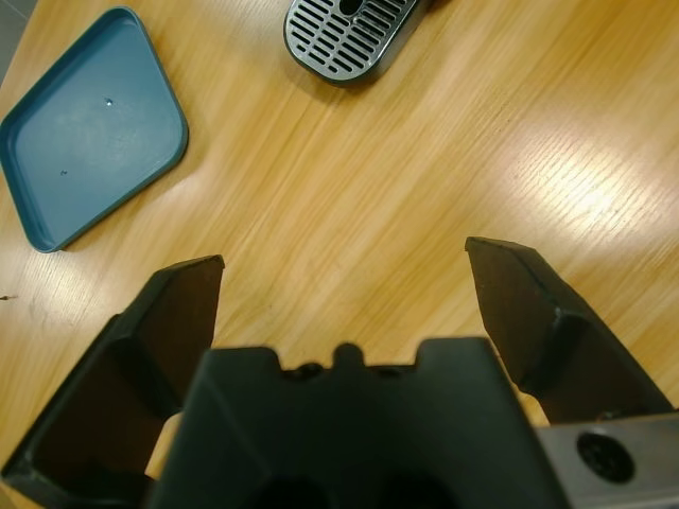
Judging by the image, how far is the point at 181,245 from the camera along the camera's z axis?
0.993ft

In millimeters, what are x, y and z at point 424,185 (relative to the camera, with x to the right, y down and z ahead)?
(60, -69, 241)

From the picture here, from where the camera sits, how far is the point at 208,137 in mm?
286

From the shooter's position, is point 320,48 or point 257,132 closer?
point 320,48

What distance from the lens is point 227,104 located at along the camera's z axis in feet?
0.915

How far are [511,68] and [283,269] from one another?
9.04 inches

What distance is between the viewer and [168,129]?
0.965 ft

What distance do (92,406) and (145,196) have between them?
0.304 meters

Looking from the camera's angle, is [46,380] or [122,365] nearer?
[122,365]

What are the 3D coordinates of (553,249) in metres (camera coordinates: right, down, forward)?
(0.147, -0.018, 0.223)

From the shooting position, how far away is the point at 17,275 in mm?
367

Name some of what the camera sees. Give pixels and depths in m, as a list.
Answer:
- slotted metal drip grate [345, 37]: 0.225 m
- teal tray [93, 127]: 0.317 m

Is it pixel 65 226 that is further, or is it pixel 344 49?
pixel 65 226

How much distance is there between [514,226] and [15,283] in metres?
0.542

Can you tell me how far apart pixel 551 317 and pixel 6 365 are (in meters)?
0.584

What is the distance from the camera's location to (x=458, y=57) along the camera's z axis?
228mm

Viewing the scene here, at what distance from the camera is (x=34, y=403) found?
377mm

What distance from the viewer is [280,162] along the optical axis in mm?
270
